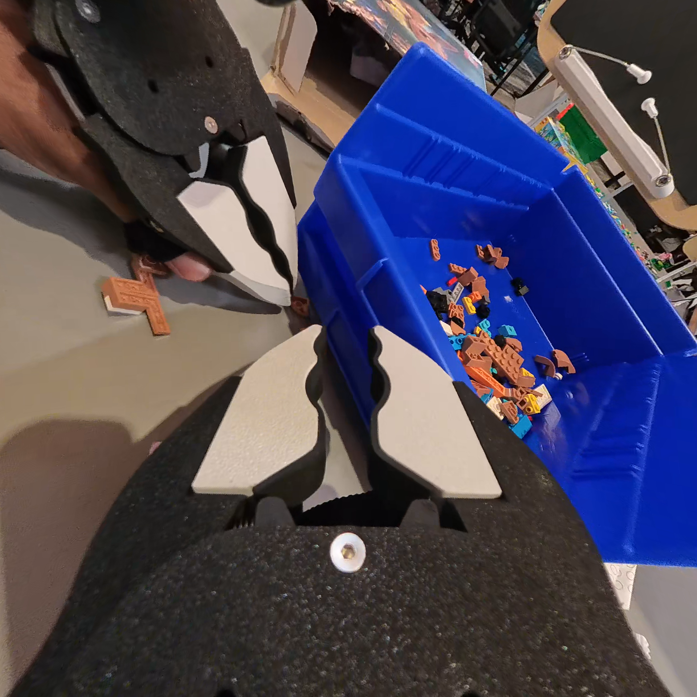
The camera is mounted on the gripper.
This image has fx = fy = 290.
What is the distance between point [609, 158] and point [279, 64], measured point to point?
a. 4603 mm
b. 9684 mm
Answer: a.
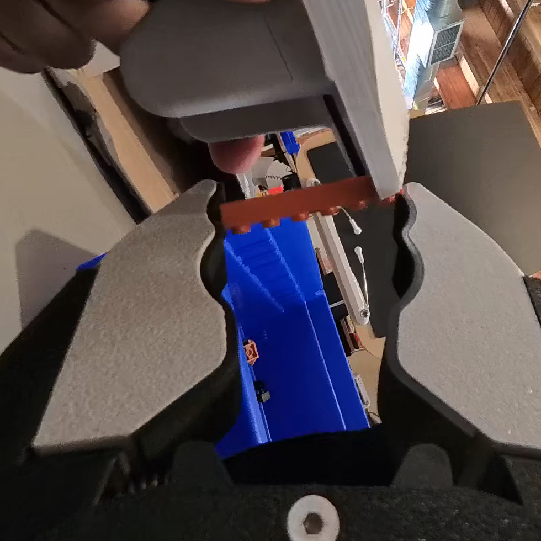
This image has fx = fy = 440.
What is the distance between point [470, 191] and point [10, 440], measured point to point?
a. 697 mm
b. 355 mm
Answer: a.
